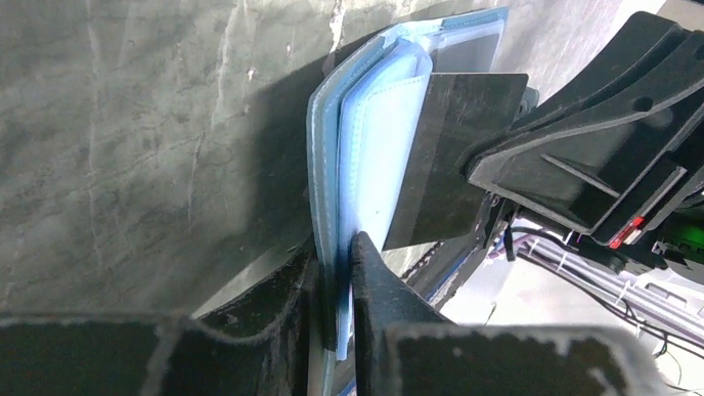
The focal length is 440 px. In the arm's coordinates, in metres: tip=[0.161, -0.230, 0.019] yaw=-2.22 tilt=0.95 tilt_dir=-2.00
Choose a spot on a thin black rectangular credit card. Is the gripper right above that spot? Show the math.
Thin black rectangular credit card: pixel (458, 141)
Going straight down, the gripper lands at: (303, 215)
Gap right in the picture ≈ 0.065 m
Gap up in the picture ≈ 0.007 m
Picture right, in the arm's axes = (cos(yaw), sin(yaw)) = (cos(-2.22), sin(-2.22)) = (-0.605, -0.797)
Picture up, in the arm's axes = (-sin(yaw), cos(yaw)) = (0.797, -0.605)
Move = gap right * picture right + gap up * picture up = 0.065 * (-0.605, -0.797) + 0.007 * (0.797, -0.605) = (-0.034, -0.056) m
Target = tip + move = (0.161, -0.230) + (-0.034, -0.056) = (0.127, -0.286) m
Distance to move = sqrt((-0.034)^2 + (-0.056)^2) = 0.066 m
Lined up (within 0.02 m)? 0.066 >= 0.02, so no
